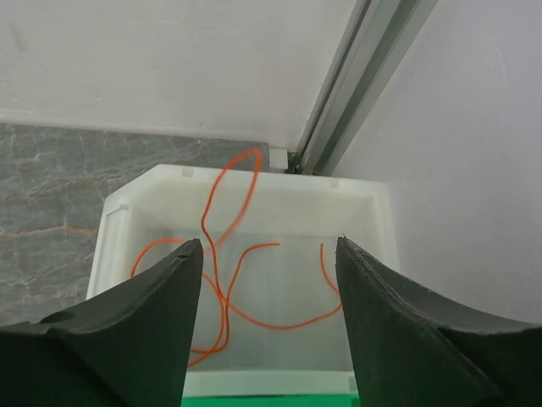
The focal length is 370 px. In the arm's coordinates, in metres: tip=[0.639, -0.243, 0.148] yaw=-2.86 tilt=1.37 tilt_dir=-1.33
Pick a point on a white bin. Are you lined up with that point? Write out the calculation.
White bin: at (168, 182)
Going straight down, the gripper lands at: (234, 310)
Gap right in the picture ~ -0.049 m
Gap up in the picture ~ 0.057 m
Picture right, in the arm's axes = (cos(yaw), sin(yaw)) = (cos(-2.86), sin(-2.86)) = (-0.961, -0.278)
Picture up, in the arm's axes = (-sin(yaw), cos(yaw)) = (0.278, -0.961)
Move = gap right * picture right + gap up * picture up = -0.049 * (-0.961, -0.278) + 0.057 * (0.278, -0.961) = (0.063, -0.041) m
Goal = tip + move = (0.639, -0.243) + (0.063, -0.041) = (0.702, -0.284) m
Length of the move = sqrt(0.063**2 + (-0.041)**2) = 0.075 m
Lined up (within 0.02 m)? 0.075 >= 0.02, so no
